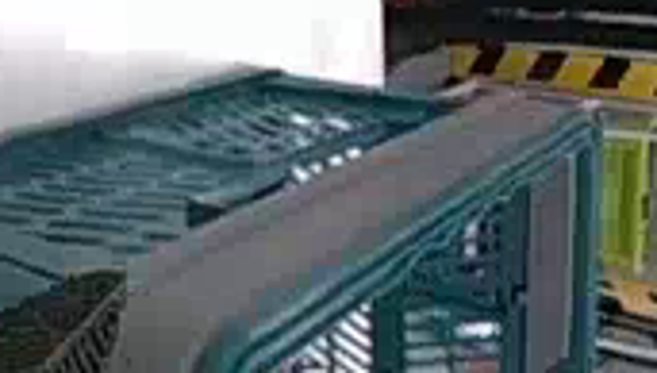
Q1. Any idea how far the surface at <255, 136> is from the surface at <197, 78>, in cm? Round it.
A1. 12 cm

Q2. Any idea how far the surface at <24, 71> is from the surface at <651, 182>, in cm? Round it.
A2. 175 cm

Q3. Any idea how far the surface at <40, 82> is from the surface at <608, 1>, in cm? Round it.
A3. 115 cm

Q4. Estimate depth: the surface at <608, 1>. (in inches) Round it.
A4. 54 in

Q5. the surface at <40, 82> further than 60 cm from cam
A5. no

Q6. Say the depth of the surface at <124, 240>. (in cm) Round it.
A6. 32 cm

